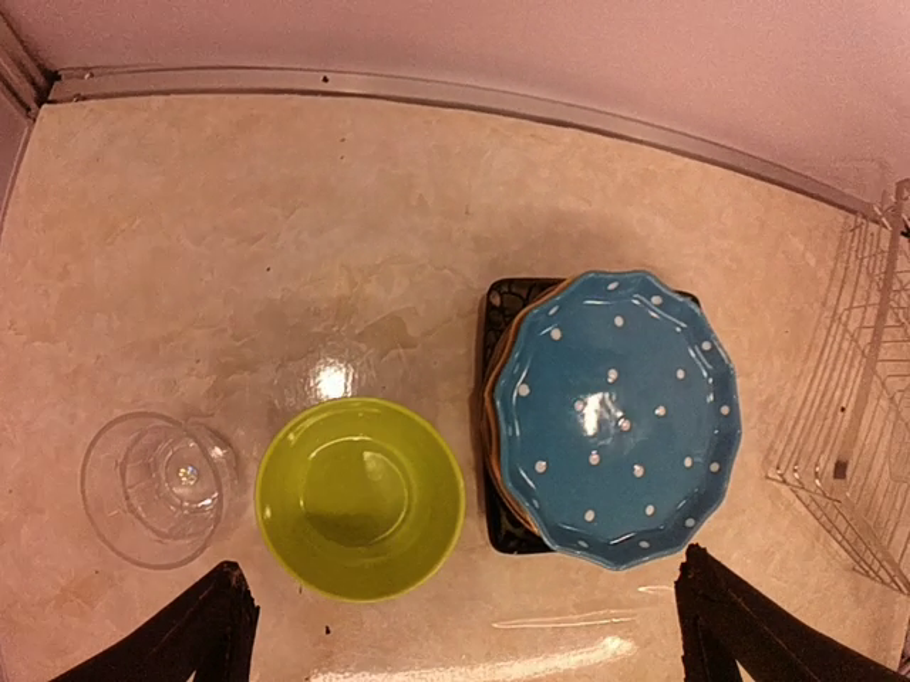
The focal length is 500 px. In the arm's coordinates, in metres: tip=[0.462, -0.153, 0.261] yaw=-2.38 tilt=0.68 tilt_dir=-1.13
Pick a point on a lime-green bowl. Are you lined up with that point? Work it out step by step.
Lime-green bowl: at (359, 483)
Going straight down, the gripper lands at: (375, 488)
Error right in the image ≈ -0.009 m
Error up in the image ≈ 0.003 m
Image right, in the arm's axes = (cos(yaw), sin(yaw)) = (cos(-2.38), sin(-2.38)) = (-0.724, -0.690)
Image up, in the arm's axes = (-sin(yaw), cos(yaw)) = (0.690, -0.724)
Move = error right × image right + error up × image up = -0.009 × (-0.724, -0.690) + 0.003 × (0.690, -0.724) = (0.009, 0.004) m
New position = tip + move = (0.462, -0.153) + (0.009, 0.004) = (0.471, -0.149) m
Length of the move = √(0.009² + 0.004²) = 0.010 m
Lined up (within 0.02 m)? 0.010 < 0.02, so yes
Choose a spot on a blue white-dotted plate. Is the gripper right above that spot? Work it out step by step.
Blue white-dotted plate: at (617, 404)
Going straight down, the gripper lands at: (375, 488)
Error right in the image ≈ 0.157 m
Error up in the image ≈ 0.048 m
Image right, in the arm's axes = (cos(yaw), sin(yaw)) = (cos(-2.38), sin(-2.38)) = (-0.724, -0.690)
Image up, in the arm's axes = (-sin(yaw), cos(yaw)) = (0.690, -0.724)
Move = error right × image right + error up × image up = 0.157 × (-0.724, -0.690) + 0.048 × (0.690, -0.724) = (-0.081, -0.143) m
New position = tip + move = (0.462, -0.153) + (-0.081, -0.143) = (0.381, -0.296) m
Length of the move = √((-0.081)² + (-0.143)²) = 0.164 m
Lined up (within 0.02 m)? 0.164 ≥ 0.02, so no
